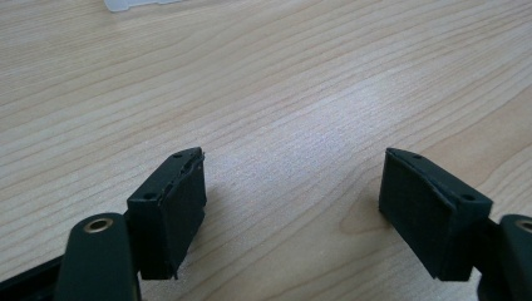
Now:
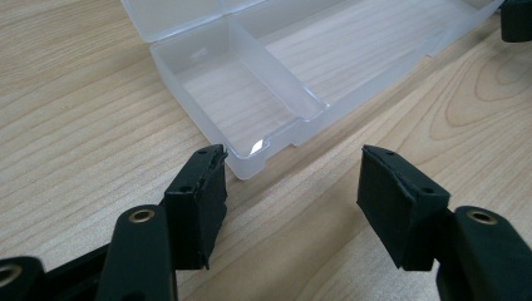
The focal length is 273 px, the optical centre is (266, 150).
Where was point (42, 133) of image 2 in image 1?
[248, 50]
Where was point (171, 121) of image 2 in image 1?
[348, 48]
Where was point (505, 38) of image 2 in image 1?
out of view
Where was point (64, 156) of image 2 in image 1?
[269, 66]
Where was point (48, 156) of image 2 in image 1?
[257, 65]
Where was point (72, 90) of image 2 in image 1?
[263, 22]
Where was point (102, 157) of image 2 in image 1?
[298, 69]
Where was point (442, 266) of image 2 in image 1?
on the gripper
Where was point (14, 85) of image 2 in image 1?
[220, 17]
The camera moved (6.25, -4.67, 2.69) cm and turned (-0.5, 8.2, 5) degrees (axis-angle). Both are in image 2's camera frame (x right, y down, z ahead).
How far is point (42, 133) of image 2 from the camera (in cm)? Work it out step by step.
In image 1: (248, 50)
Lens distortion: small
With the camera's turn undone = (248, 50) rotated by (0.5, -8.2, -5) degrees = (199, 49)
Parallax in x = 199 − 42 = 157 px
Pixels from centre = 199 − 266 = -67 px
Depth = (focal length × move right − pixels from centre × move ahead) / parallax = (273 × 6.25 − (-67) × 2.69) / 157 = (1706.25 − (-180.23)) / 157 = 1886.48 / 157 = 12.0 cm
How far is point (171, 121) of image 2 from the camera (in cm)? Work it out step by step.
In image 1: (348, 48)
Lens distortion: small
With the camera's turn undone = (348, 48) rotated by (0.5, -8.2, -5) degrees = (298, 43)
Parallax in x = 298 − 171 = 127 px
Pixels from centre = 298 − 266 = 32 px
Depth = (focal length × move right − pixels from centre × move ahead) / parallax = (273 × 6.25 − 32 × 2.69) / 127 = (1706.25 − 86.08) / 127 = 1620.17 / 127 = 12.8 cm
